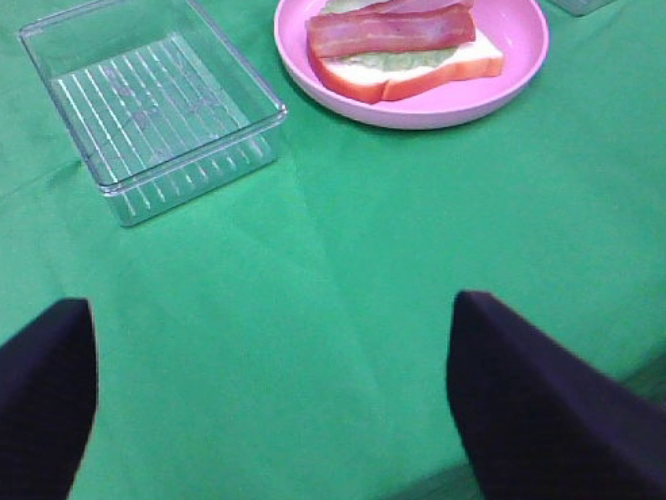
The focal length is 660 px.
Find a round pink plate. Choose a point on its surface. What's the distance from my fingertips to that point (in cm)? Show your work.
Where the fingertips would meet: at (268, 341), depth ≈ 12.1 cm
Round pink plate: at (507, 12), depth ≈ 55.0 cm
Ahead = object depth - fingertip depth = 55.0 - 12.1 = 42.9 cm
Right of the fingertips ≈ 19.5 cm
Down from the fingertips ≈ -15.7 cm
Straight-line distance = √(ahead² + right² + down²) = √(42.9² + 19.5² + (-15.7)²) = 49.7 cm
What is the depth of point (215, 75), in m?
0.531
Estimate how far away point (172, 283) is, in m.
0.413
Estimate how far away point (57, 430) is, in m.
0.101
